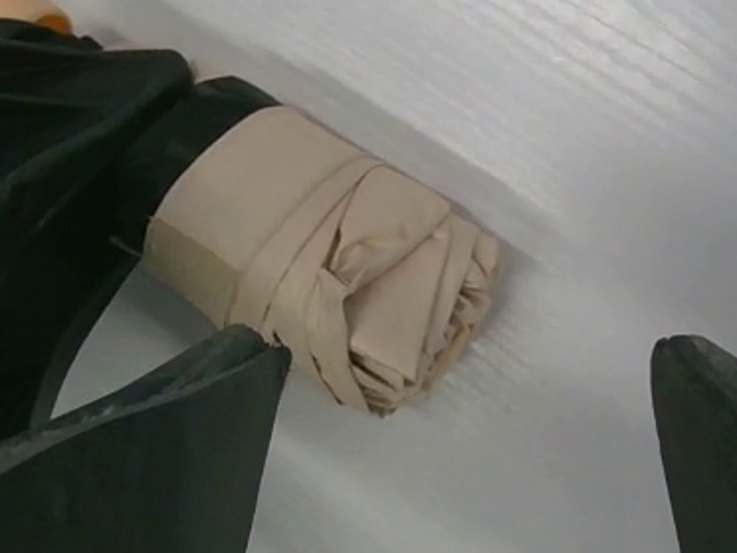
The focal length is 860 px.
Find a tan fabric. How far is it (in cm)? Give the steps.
Position in the image: (306, 242)
Edges: (190, 169), (463, 346)
Span in pixels = sqrt((463 - 190)^2 + (346 - 169)^2) = 325 px
Physical span: about 9.5 cm
Depth = focal length * physical span / span in pixels = 860 * 9.5 / 325 = 25.1 cm
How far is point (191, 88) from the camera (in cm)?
26.2
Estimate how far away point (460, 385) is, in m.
0.293
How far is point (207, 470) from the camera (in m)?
0.111
